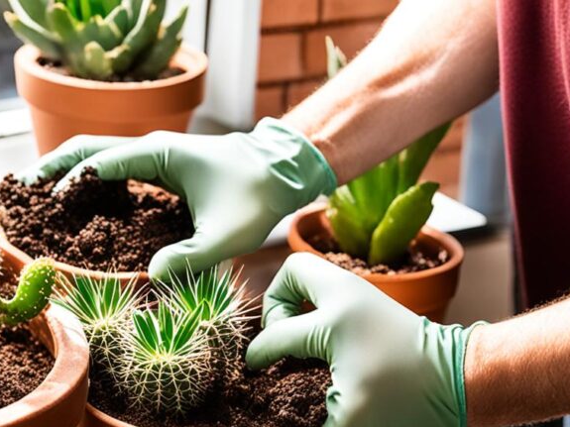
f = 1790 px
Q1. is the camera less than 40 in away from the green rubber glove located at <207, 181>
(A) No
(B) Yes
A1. A

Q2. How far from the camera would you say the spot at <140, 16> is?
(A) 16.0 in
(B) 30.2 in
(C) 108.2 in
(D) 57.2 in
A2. D

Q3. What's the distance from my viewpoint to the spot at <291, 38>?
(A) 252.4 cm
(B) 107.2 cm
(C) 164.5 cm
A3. C

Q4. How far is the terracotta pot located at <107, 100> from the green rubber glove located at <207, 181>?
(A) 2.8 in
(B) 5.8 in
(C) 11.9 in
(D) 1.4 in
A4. B

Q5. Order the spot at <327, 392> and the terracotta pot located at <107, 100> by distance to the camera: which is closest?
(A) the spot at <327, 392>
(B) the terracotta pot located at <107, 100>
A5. A

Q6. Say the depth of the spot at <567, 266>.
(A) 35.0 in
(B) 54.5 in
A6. B

